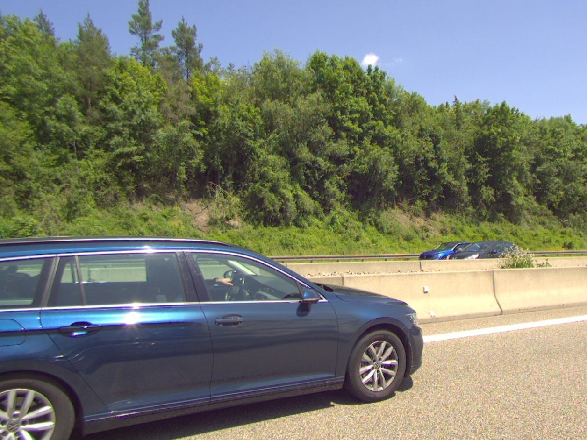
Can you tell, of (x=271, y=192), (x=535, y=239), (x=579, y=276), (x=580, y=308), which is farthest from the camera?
(x=535, y=239)

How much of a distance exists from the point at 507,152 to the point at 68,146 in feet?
138

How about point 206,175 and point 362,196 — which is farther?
point 362,196

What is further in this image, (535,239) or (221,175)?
(535,239)

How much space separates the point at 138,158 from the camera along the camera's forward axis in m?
34.0

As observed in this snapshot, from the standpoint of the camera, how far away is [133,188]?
35.3 m

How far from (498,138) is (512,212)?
29.2ft

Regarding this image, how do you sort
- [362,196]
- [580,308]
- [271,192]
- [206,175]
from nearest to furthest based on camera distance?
[580,308]
[271,192]
[206,175]
[362,196]

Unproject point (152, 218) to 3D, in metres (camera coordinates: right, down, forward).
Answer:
(-9.62, -0.08, 32.24)

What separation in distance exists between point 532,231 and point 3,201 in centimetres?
4974

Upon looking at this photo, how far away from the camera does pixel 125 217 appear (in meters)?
31.5

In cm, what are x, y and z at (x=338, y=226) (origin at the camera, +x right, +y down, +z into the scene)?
(386, 51, 3905)

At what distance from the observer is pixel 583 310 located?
8712 mm

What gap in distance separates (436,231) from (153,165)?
26.2 m

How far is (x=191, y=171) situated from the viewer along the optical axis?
36.2 m

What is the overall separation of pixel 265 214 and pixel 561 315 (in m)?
30.3

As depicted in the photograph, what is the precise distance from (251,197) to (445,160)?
23.1 m

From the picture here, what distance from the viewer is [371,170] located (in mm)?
41121

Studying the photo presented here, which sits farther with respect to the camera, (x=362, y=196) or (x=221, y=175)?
(x=362, y=196)

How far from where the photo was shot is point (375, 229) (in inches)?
1582

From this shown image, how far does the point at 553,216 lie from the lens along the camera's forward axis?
5810 centimetres

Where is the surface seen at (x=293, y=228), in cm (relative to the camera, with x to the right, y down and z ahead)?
(4, 67, 3642)

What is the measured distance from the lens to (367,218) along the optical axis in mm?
41617
